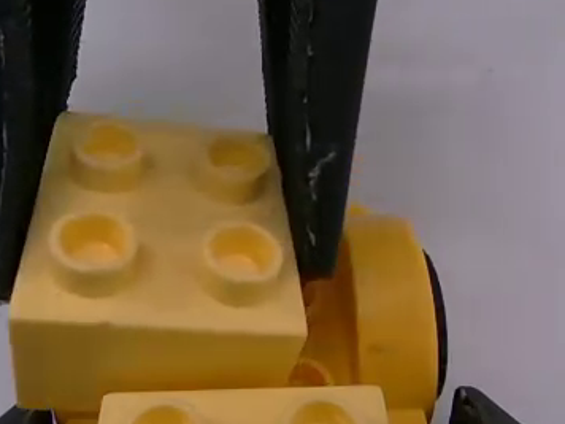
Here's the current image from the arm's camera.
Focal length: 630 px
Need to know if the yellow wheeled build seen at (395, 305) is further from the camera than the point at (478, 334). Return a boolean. False
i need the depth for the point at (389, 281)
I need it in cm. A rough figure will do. 9 cm.
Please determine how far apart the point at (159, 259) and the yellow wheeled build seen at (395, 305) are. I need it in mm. 35 mm.
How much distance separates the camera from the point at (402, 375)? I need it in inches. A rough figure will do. 3 in.
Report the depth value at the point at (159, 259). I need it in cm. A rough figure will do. 7 cm.
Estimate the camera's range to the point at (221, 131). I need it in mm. 88 mm.
